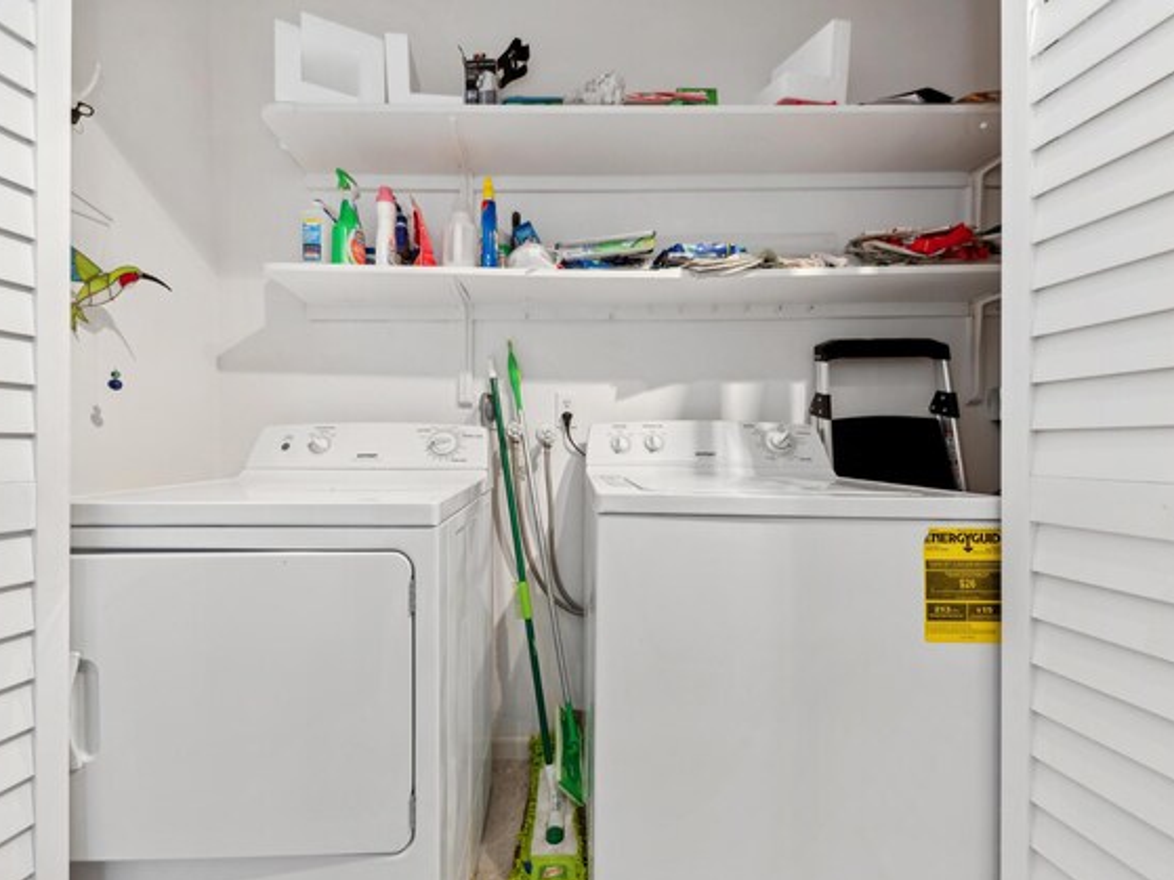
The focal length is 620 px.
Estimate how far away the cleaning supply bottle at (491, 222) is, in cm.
183.0
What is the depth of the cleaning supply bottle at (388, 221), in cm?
179.5
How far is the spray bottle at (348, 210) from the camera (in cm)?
176.2
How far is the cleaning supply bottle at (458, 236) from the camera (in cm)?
183.7
